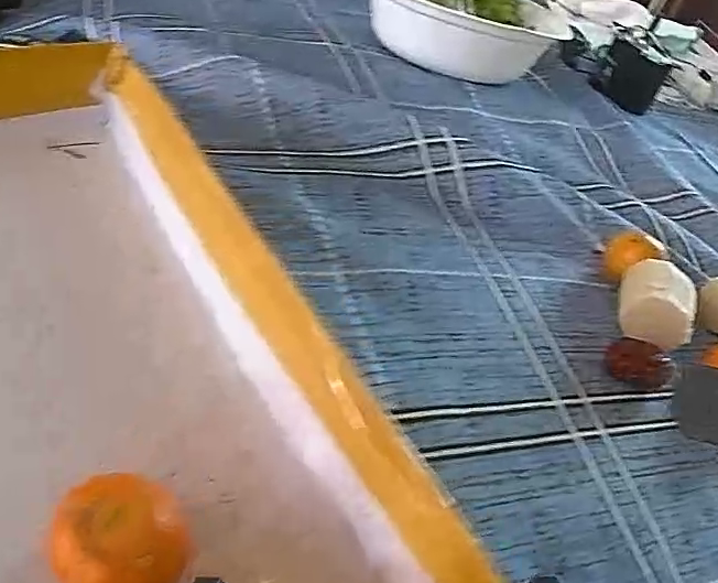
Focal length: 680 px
Q: What's the z-distance of the spot at pixel [420, 387] from the camera?
A: Roughly 0.243 metres.
Q: What's the z-distance of the spot at pixel [151, 15] from the camera?
A: Roughly 0.402 metres.
Q: What's the z-distance of the spot at pixel [79, 443] from the camera?
A: Roughly 0.182 metres.
Q: What's the z-distance of the spot at pixel [714, 579] from the camera?
A: Roughly 0.215 metres.
Q: What's the z-distance of the spot at pixel [586, 453] from the camera?
A: Roughly 0.243 metres.
